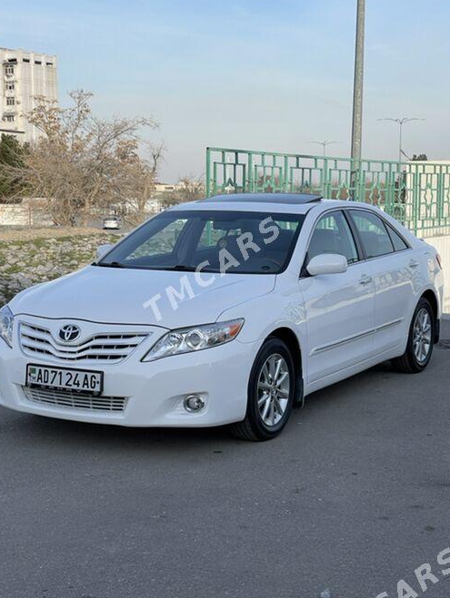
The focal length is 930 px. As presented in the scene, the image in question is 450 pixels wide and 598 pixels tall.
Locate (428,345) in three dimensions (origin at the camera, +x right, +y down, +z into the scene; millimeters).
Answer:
(1850, 421, 8422)

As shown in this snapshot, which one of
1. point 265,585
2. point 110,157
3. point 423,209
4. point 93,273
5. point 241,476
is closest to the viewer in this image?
point 265,585

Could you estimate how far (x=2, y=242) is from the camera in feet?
65.6

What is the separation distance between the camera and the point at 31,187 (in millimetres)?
37401

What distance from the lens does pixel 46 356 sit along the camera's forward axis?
5.60 metres

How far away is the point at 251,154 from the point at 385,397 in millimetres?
11215

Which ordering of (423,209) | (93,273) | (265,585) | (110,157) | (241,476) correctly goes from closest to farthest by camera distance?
(265,585), (241,476), (93,273), (423,209), (110,157)

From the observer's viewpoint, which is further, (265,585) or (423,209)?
(423,209)

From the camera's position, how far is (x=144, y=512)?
4601 mm

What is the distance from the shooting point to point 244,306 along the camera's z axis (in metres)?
5.72

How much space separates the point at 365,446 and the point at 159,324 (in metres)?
1.55

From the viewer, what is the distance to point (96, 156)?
1401 inches

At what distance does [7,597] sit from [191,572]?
0.75 meters

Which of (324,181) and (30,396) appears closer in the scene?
(30,396)

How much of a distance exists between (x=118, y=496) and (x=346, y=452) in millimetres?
1582

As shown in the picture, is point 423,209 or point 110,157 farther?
point 110,157

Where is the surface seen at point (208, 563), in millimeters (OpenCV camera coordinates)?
(-70, 1137, 3958)

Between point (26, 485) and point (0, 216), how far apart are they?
5285cm

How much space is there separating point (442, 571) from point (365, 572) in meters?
0.33

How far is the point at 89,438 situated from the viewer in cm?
593

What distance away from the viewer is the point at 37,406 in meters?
5.67

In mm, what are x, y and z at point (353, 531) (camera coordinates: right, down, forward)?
(603, 1094, 4349)

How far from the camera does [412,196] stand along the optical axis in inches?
907
